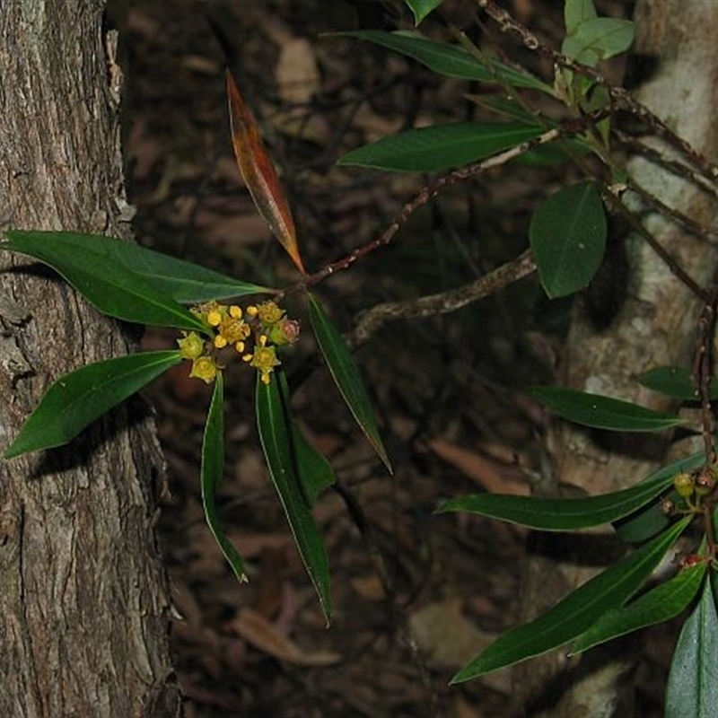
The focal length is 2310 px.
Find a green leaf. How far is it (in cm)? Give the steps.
Position in the image: (144, 266)
Edges: (8, 232), (265, 291)
Span in pixels = sqrt((265 - 8)^2 + (291 - 232)^2) = 264 px
Real span: about 9.1 cm
Distance from the camera = focal length * real span / span in pixels = 2310 * 9.1 / 264 = 79.6 cm
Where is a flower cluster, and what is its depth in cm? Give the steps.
Position in the image: (238, 337)
Edges: (179, 348), (298, 327)
Span in pixels = sqrt((298 - 179)^2 + (348 - 327)^2) = 121 px
Real span: about 4.0 cm
Distance from the camera = focal length * real span / span in pixels = 2310 * 4.0 / 121 = 76.4 cm
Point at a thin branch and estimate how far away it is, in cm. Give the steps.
Position in the image: (438, 188)
Edges: (279, 295), (608, 107)
Span in pixels = sqrt((608 - 279)^2 + (295 - 107)^2) = 379 px
Real span: about 13.5 cm
Distance from the camera = focal length * real span / span in pixels = 2310 * 13.5 / 379 = 82.3 cm
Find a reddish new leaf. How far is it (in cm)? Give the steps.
Position in the image: (261, 173)
Edges: (227, 71), (302, 272)
Span in pixels = sqrt((302 - 227)^2 + (272 - 71)^2) = 215 px
Real span: about 7.5 cm
Distance from the camera = focal length * real span / span in pixels = 2310 * 7.5 / 215 = 80.6 cm
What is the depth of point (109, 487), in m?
0.851
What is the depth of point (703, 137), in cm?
95.0
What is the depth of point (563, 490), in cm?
102.1
